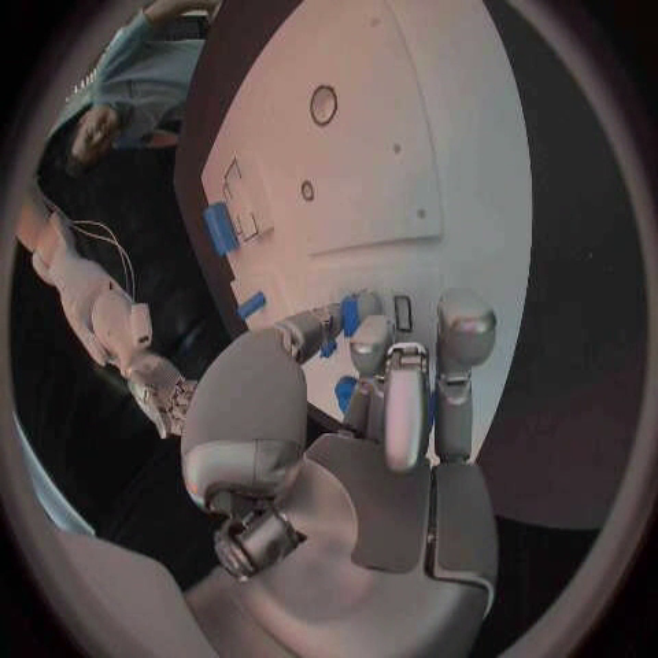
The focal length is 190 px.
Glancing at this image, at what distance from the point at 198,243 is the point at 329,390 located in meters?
0.447

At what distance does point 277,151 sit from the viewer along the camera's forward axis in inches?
4.98

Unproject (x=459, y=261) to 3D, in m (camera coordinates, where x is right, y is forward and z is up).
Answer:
(0.073, 0.091, 0.030)

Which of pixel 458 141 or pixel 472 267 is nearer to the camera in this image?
pixel 458 141

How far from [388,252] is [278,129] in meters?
0.119

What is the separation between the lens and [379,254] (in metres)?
0.121

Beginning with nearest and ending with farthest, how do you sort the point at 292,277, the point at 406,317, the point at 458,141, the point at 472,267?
1. the point at 458,141
2. the point at 472,267
3. the point at 406,317
4. the point at 292,277

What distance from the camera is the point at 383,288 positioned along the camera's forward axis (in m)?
0.129

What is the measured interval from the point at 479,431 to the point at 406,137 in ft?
0.620

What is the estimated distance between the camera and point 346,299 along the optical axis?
0.139m

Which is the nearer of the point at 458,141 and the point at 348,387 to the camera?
the point at 458,141

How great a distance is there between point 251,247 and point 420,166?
0.693 ft

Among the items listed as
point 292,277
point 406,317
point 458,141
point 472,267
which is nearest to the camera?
point 458,141

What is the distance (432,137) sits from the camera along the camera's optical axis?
0.069 m

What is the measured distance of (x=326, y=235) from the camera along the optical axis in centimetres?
13.7

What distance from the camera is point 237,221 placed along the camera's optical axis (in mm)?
193

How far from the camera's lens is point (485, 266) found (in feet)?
0.270

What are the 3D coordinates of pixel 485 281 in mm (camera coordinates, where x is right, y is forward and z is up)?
(88, 85, 21)

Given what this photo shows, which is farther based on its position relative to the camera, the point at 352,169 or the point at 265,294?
the point at 265,294

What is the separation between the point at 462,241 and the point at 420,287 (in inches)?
1.38

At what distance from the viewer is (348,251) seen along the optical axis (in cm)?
13.6

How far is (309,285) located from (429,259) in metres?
0.115

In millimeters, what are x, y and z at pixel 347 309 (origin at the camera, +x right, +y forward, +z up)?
(10, 136, 11)
